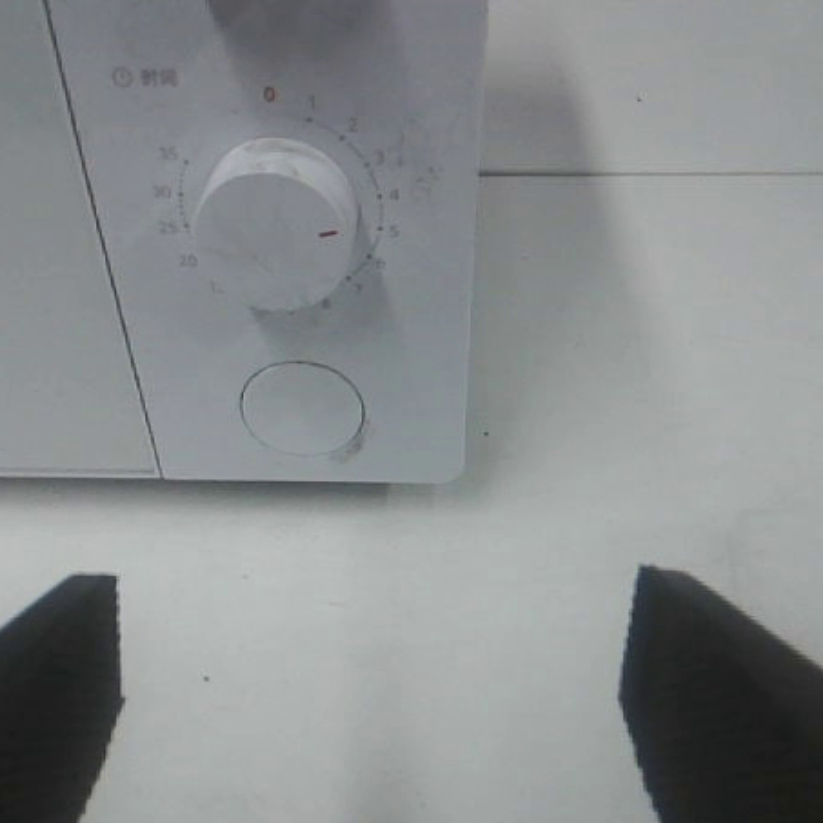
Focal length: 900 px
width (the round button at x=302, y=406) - 0.03 m
